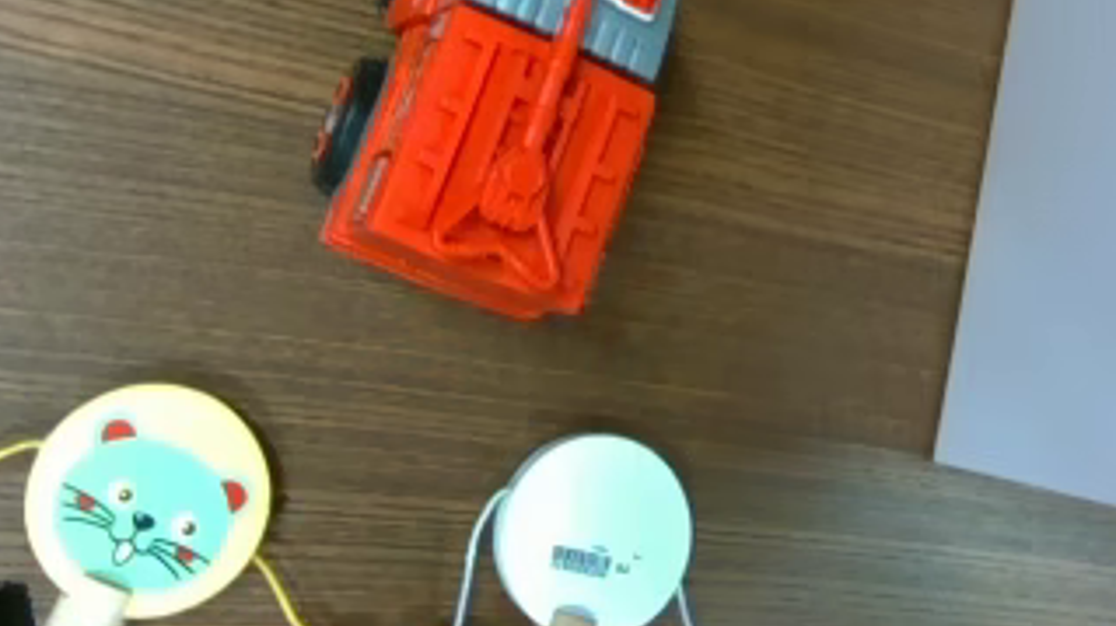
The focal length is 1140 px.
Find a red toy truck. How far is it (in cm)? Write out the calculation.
Location: (481, 148)
Opposite edges: (400, 41), (641, 135)
Size in pixels = √((641 − 400)² + (135 − 41)²) = 259 px
Real size ≈ 5.1 cm
Distance from the camera = focal length × real size / size in pixels = 1140 × 5.1 / 259 = 22.4 cm
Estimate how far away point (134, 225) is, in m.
0.25
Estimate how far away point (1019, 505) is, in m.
0.33
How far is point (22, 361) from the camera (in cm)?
24.5
